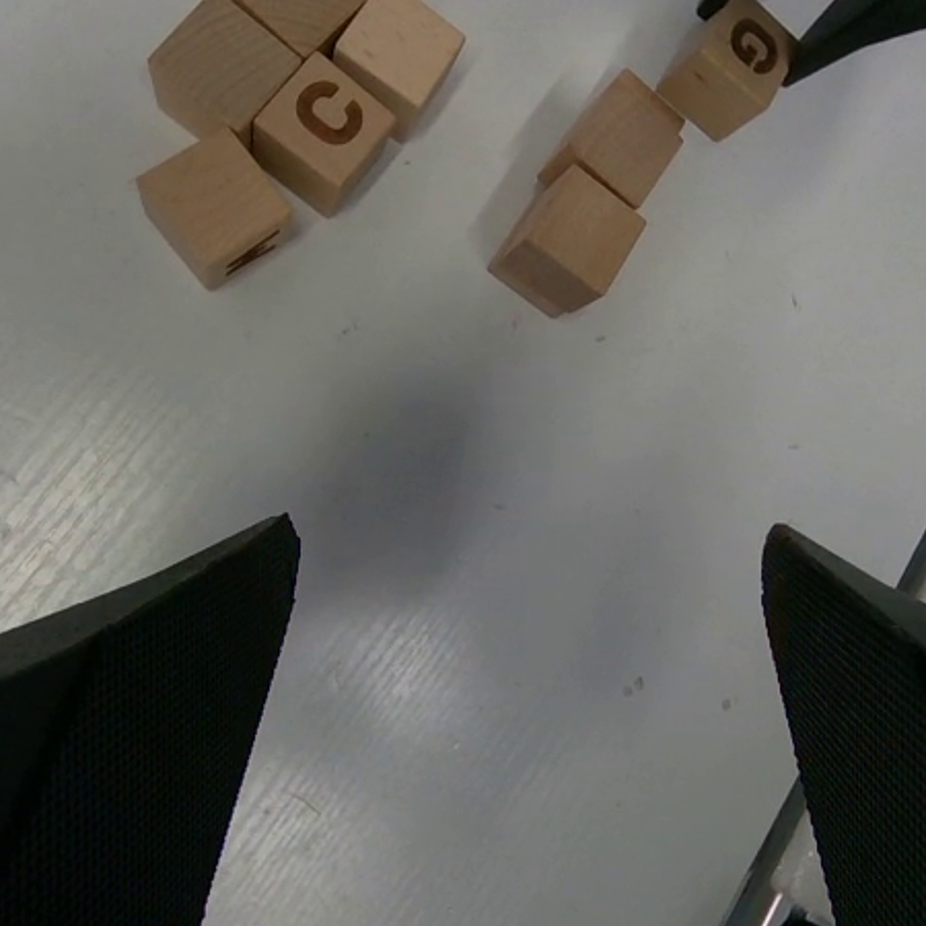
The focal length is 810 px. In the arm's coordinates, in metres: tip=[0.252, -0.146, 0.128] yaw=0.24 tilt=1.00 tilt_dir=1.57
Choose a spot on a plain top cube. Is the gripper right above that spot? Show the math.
Plain top cube: pixel (626, 138)
Going straight down, the gripper lands at: (411, 521)
Error right in the picture: about 0.056 m
Error up in the picture: about 0.121 m
Picture right, in the arm's axes = (cos(yaw), sin(yaw)) = (cos(0.24), sin(0.24)) = (0.971, 0.238)
Picture up, in the arm's axes = (-sin(yaw), cos(yaw)) = (-0.238, 0.971)
Move = error right * picture right + error up * picture up = 0.056 * (0.971, 0.238) + 0.121 * (-0.238, 0.971) = (0.026, 0.131) m
New position = tip + move = (0.252, -0.146) + (0.026, 0.131) = (0.278, -0.015) m
Length of the move = sqrt(0.026^2 + 0.131^2) = 0.134 m
Lined up (within 0.02 m)? 0.134 >= 0.02, so no
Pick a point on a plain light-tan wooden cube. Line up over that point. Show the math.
Plain light-tan wooden cube: pixel (398, 46)
Going straight down, the gripper lands at: (411, 521)
Error right in the picture: about -0.014 m
Error up in the picture: about 0.142 m
Picture right, in the arm's axes = (cos(yaw), sin(yaw)) = (cos(0.24), sin(0.24)) = (0.971, 0.238)
Picture up, in the arm's axes = (-sin(yaw), cos(yaw)) = (-0.238, 0.971)
Move = error right * picture right + error up * picture up = -0.014 * (0.971, 0.238) + 0.142 * (-0.238, 0.971) = (-0.047, 0.135) m
New position = tip + move = (0.252, -0.146) + (-0.047, 0.135) = (0.205, -0.011) m
Length of the move = sqrt((-0.047)^2 + 0.135^2) = 0.143 m
Lined up already (within 0.02 m)? 0.143 >= 0.02, so no
